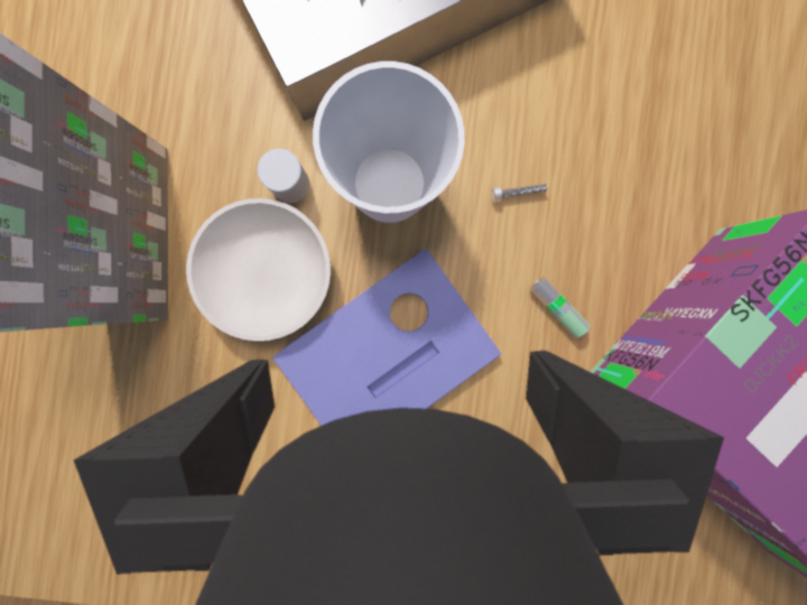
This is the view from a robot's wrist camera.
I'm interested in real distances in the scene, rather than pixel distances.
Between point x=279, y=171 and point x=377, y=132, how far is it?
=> 2.8 inches
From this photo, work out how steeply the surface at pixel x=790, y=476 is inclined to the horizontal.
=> 0 deg
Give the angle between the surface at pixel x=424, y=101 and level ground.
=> 82 deg
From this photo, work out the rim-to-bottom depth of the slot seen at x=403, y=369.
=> 0.3 inches
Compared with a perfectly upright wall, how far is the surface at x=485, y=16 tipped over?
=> 0 deg
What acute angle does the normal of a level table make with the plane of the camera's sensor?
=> 88 deg
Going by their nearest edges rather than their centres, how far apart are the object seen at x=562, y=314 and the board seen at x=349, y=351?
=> 1.8 inches
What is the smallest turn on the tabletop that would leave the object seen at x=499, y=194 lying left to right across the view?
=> 9 deg
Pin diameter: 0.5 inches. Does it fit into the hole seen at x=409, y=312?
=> yes
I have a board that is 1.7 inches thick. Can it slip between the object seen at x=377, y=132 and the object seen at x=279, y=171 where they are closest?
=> no
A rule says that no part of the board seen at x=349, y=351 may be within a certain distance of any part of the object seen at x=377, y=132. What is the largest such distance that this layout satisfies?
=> 1.0 inches
